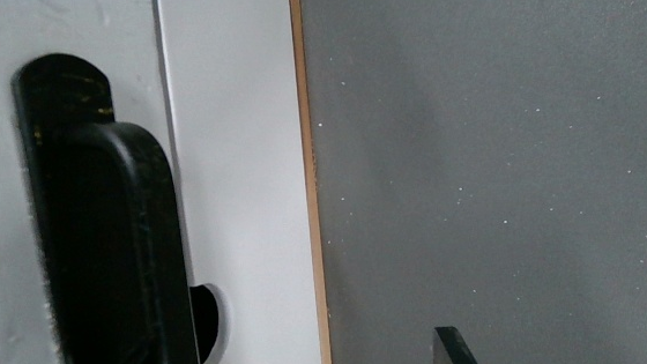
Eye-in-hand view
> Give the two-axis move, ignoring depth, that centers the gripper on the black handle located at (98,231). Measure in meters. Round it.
left 0.06 m, then up 0.05 m
